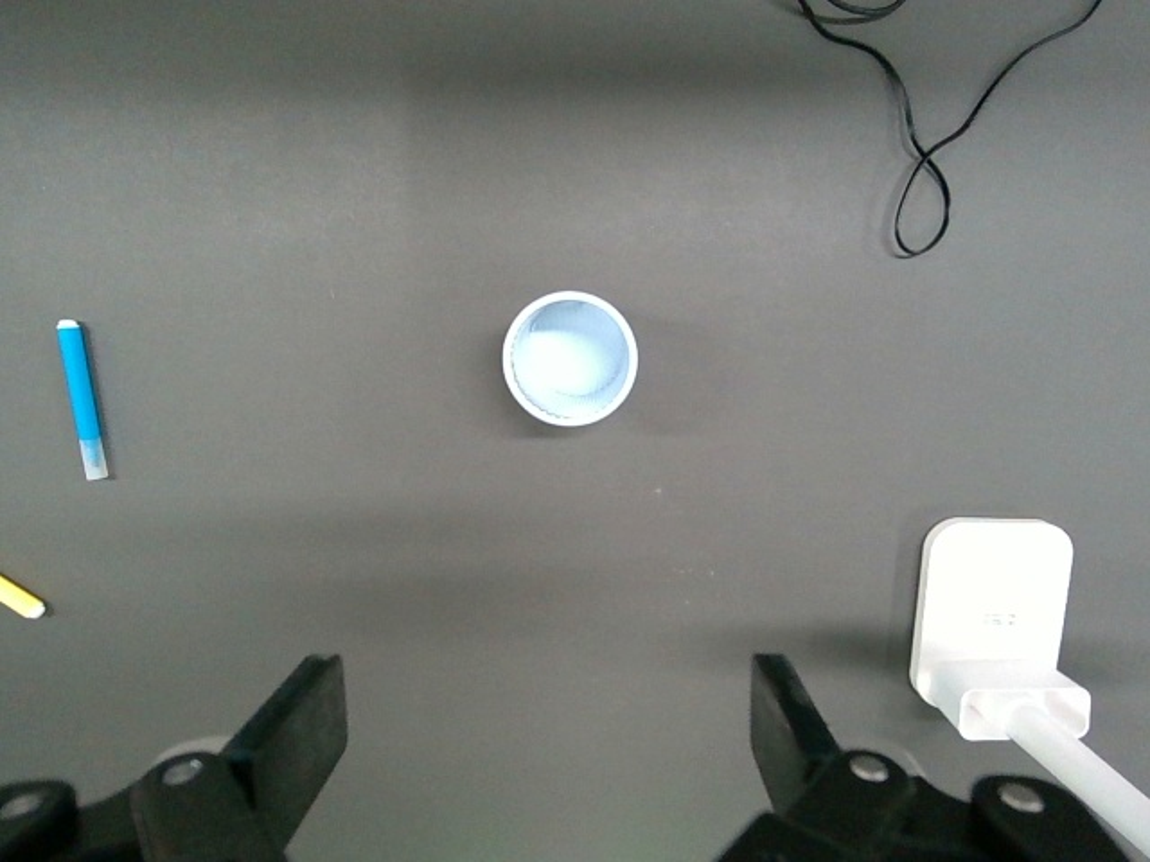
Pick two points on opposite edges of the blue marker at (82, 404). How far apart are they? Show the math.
True size: about 13.2 cm
Opposite edges: (67, 321), (97, 478)
Size in pixels = sqrt((97 - 67)^2 + (478 - 321)^2) = 160 px
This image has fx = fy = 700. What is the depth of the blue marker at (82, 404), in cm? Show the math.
Depth = focal length * true size / size in pixels = 700 * 13.2 / 160 = 57.8 cm
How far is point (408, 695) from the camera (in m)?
0.623
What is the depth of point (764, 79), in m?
0.527
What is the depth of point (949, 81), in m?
0.524
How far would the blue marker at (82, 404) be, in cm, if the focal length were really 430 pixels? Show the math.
Depth = focal length * true size / size in pixels = 430 * 13.2 / 160 = 35.5 cm
